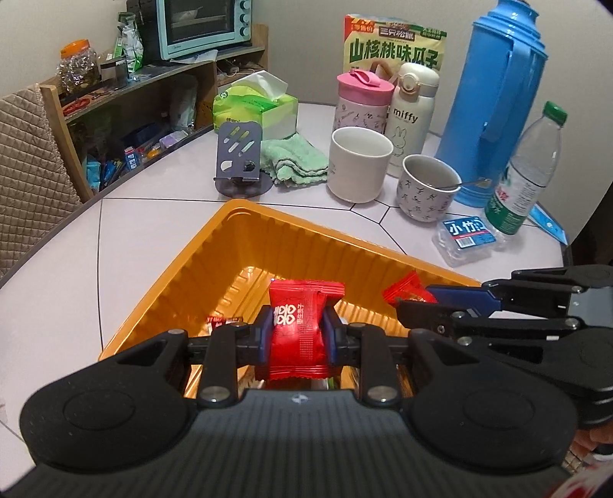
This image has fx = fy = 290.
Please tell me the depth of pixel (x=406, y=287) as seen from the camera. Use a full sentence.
The distance from the camera to pixel (x=406, y=287) is 18.4 centimeters.
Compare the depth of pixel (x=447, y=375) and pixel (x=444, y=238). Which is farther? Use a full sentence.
Out of pixel (x=447, y=375) and pixel (x=444, y=238), the one further from the camera is pixel (x=444, y=238).
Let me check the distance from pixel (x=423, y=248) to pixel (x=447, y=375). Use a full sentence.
The segment joining pixel (x=423, y=248) and pixel (x=447, y=375) has a length of 31.3 centimeters.
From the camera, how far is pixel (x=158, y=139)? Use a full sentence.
The camera is separated from pixel (x=158, y=139) by 101.2 centimeters.
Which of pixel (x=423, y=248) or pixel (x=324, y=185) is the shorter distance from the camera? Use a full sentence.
Between pixel (x=324, y=185) and pixel (x=423, y=248), the nearer to the camera turns out to be pixel (x=423, y=248).
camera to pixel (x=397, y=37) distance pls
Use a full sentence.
Pixel (x=397, y=37) has a depth from the camera of 39.7 centimeters.
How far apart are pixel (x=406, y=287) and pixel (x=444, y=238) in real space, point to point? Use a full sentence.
The real-world distance between pixel (x=406, y=287) and pixel (x=444, y=238) is approximately 19.4 centimeters.
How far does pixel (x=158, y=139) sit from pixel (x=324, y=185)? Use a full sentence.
Measured point to point, pixel (x=324, y=185) and pixel (x=158, y=139) are 91.0 centimeters apart.
